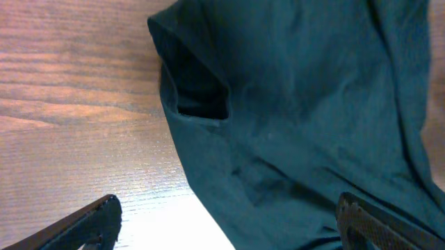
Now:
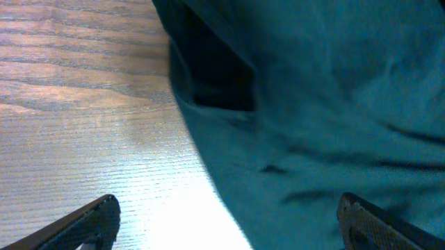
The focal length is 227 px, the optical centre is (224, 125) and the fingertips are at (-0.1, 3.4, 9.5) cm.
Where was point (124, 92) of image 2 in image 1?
[127, 108]
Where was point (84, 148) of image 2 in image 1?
[93, 156]
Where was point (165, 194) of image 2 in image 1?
[161, 195]
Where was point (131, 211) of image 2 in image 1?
[131, 210]
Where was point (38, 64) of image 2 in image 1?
[58, 86]
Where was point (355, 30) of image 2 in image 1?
[313, 59]
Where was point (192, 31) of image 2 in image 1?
[180, 57]
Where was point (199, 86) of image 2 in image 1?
[182, 99]
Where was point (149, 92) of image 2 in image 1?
[148, 108]
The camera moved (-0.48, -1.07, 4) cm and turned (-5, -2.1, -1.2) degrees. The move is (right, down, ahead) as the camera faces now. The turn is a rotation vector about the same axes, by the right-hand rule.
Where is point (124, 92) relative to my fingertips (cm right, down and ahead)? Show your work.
Same point in image 1: (127, 108)
Lens distortion: small, but the parallax is too slight for a reliable depth
Depth by eye: about 18.5 cm
Right of the camera = (x - centre x) * depth / focal length = (124 - 224) * 18.5 / 227 = -8.1 cm
Down from the camera = (y - centre y) * depth / focal length = (92 - 125) * 18.5 / 227 = -2.7 cm
From the fingertips = (right, down, depth) - fingertips = (-8.1, -2.7, 18.5) - (-0.1, 3.4, 9.5) = (-8.0, -6.1, 9.0) cm
Between the fingers? no
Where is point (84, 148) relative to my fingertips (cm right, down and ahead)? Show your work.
Same point in image 1: (93, 156)
Lens distortion: small
Without the rotation = (93, 156) rotated by (5, 2.1, 1.2) degrees = (104, 133)
Shift in x = 104 - 84 = 20 px
Pixels from centre = 104 - 224 = -120 px
Depth = (focal length * move right - pixels from centre * move ahead) / shift = (227 * (-0.48) - (-120) * 4) / 20 = (-108.96 - (-480)) / 20 = 371.04 / 20 = 18.6 cm
Right of the camera = (x - centre x) * depth / focal length = (84 - 224) * 18.6 / 227 = -11.5 cm
Down from the camera = (y - centre y) * depth / focal length = (148 - 125) * 18.6 / 227 = 1.9 cm
From the fingertips = (right, down, depth) - fingertips = (-11.5, 1.9, 18.6) - (-0.1, 3.4, 9.5) = (-11.4, -1.5, 9.1) cm
Between the fingers? no
